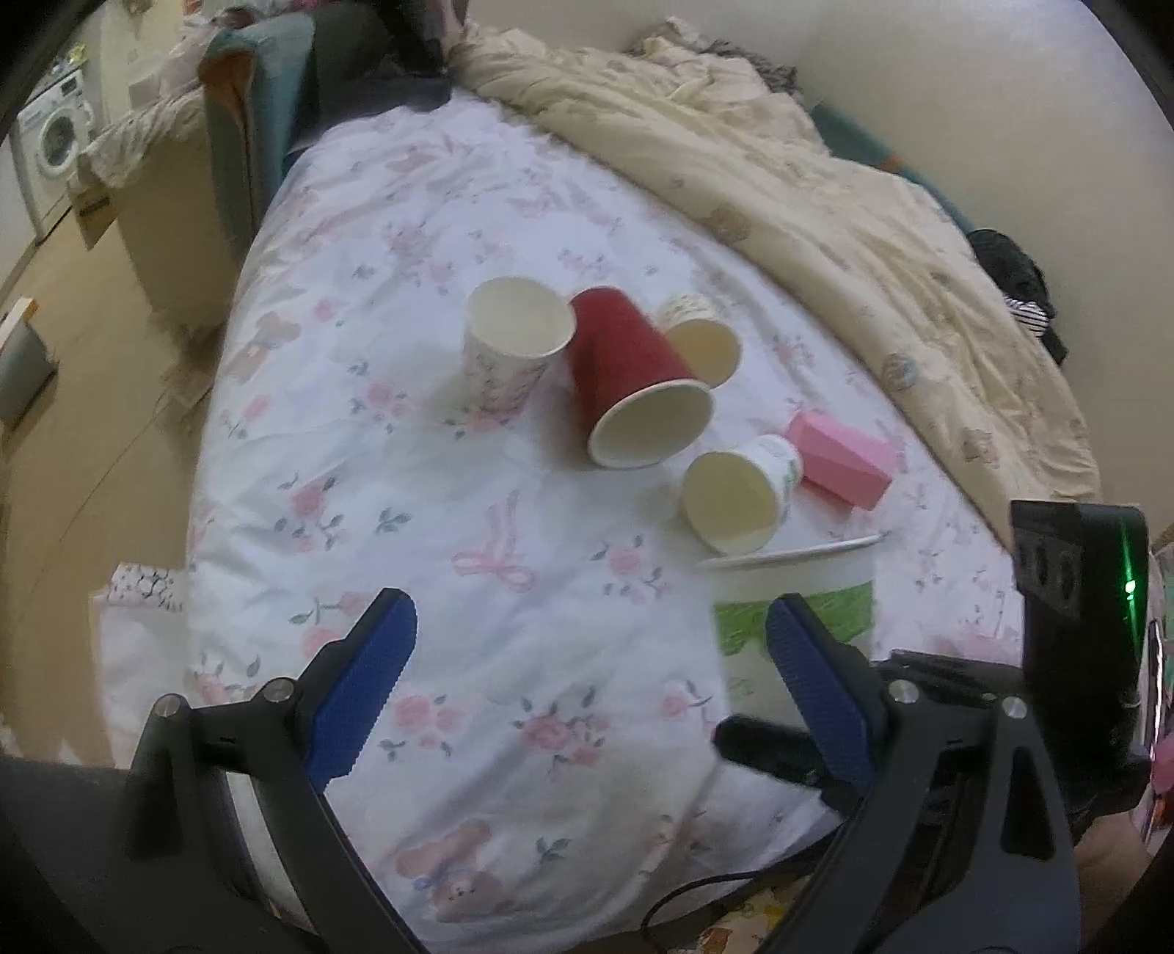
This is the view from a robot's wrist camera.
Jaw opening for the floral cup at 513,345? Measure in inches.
I'd say 2.4 inches.
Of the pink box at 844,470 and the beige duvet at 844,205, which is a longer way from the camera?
The beige duvet, by depth.
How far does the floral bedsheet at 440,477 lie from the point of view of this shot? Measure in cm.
Somewhere near 26.8 centimeters.
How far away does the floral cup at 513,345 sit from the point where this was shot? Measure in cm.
Its depth is about 25.2 centimeters.
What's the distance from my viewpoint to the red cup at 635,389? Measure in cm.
Its depth is about 25.8 centimeters.
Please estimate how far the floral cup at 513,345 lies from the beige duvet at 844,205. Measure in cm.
It's about 79.7 centimeters.
